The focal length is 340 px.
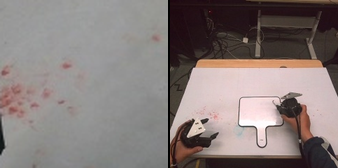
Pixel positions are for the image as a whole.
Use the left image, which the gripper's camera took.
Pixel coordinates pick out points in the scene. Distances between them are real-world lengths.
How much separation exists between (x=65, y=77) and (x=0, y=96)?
33mm

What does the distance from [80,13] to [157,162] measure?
0.095m

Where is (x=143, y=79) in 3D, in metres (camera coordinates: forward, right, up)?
(0.155, 0.027, 0.002)

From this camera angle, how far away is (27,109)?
0.522 feet

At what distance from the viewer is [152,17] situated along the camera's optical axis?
0.175 metres

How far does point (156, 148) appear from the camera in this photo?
0.440 ft

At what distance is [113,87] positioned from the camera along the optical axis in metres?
0.156

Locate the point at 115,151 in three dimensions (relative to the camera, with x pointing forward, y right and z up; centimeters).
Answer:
(13.7, 1.3, -2.8)

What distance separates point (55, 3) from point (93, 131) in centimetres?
8.5

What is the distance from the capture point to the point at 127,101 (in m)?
0.150

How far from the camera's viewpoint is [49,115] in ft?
0.506

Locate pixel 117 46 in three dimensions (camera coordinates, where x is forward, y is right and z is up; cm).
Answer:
(16.9, 1.6, 1.8)

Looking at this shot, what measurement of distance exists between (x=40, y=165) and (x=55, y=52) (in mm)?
61

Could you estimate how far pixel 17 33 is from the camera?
0.189 m

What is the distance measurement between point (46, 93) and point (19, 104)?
14mm

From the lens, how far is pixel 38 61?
175mm

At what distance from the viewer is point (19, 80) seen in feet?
0.558
